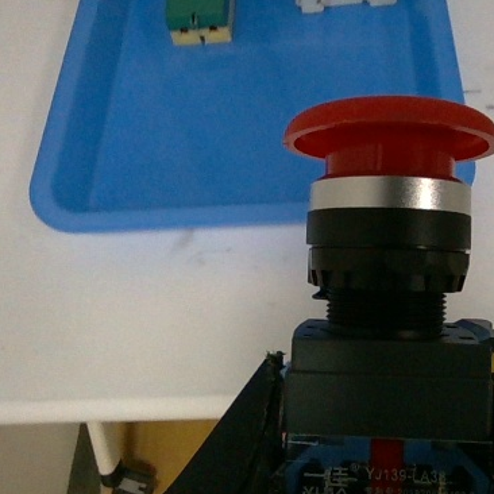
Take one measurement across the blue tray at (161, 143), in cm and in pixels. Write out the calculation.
Physical size ≈ 26.1 cm
Edges: (61, 72), (458, 72)
Size in the image = 458 − 61 = 397 px
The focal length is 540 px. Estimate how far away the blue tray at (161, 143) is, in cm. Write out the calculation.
Depth = focal length × physical size / size in the image = 540 × 26.1 / 397 = 35.5 cm
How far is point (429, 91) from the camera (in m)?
0.352
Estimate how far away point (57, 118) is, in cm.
33.9
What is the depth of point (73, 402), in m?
0.297
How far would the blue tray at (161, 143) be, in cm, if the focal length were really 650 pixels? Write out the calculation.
Depth = focal length × physical size / size in the image = 650 × 26.1 / 397 = 42.7 cm
